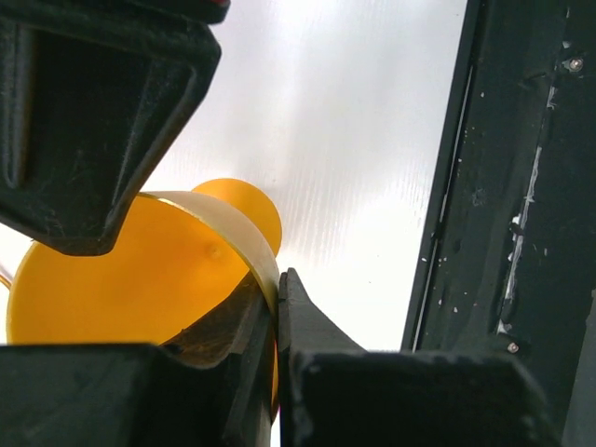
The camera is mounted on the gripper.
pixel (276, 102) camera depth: 35.7 centimetres
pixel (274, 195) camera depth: 36.1 centimetres
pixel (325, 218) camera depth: 35.9 centimetres
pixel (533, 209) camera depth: 34.3 centimetres
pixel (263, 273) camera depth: 11.8 centimetres
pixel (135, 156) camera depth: 8.3 centimetres
